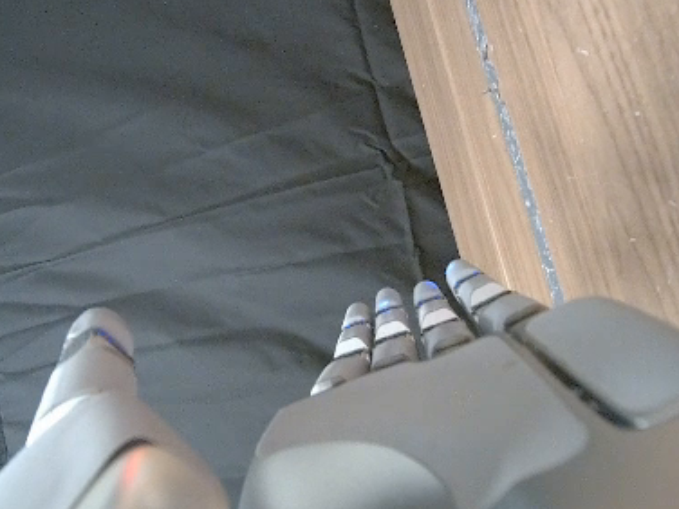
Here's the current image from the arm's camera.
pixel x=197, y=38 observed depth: 66.3 centimeters.
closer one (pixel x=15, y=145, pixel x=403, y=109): Pixel x=403, y=109.
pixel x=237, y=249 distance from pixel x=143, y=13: 40.9 centimeters.
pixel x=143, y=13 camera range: 68.1 centimeters.
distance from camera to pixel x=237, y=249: 64.0 centimeters.
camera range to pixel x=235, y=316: 63.9 centimeters.
